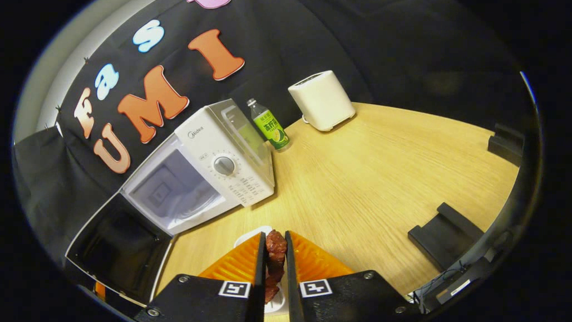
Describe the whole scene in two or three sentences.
A wide-angle, tilted view shows a light wooden table with a white microwave whose door is open, a bottle with a green label and a white toaster. Colourful letters hang on a black backdrop behind them. In the foreground, a black gripper with orange fingers holds a reddish-brown object.
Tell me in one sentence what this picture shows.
A gripper with orange fingers holds a reddish-brown object over a wooden table with a white microwave, a bottle with a green label and a white toaster on it.
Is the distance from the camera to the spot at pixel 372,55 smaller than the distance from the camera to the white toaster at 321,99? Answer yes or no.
no
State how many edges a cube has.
A cube has 12 edges.
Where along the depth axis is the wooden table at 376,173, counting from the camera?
27.1 centimetres
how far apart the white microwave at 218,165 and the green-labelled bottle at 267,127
25.7 centimetres
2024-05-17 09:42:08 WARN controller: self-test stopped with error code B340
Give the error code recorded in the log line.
The error code is B340.
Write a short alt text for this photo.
Gripper view of a microwave on a table
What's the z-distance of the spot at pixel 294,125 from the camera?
72.5 centimetres
